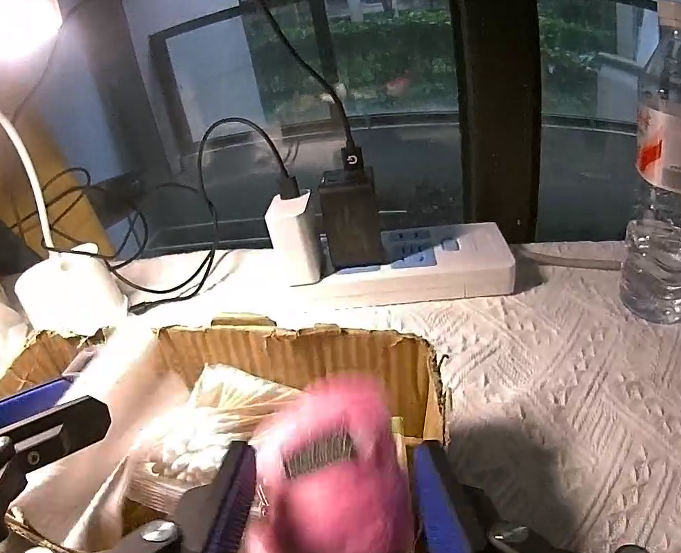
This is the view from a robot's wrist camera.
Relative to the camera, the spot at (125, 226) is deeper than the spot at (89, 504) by 12.8 in.
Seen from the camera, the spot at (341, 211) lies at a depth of 11.5 in.
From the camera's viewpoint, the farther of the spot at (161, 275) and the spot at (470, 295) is the spot at (161, 275).
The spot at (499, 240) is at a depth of 12.7 in.
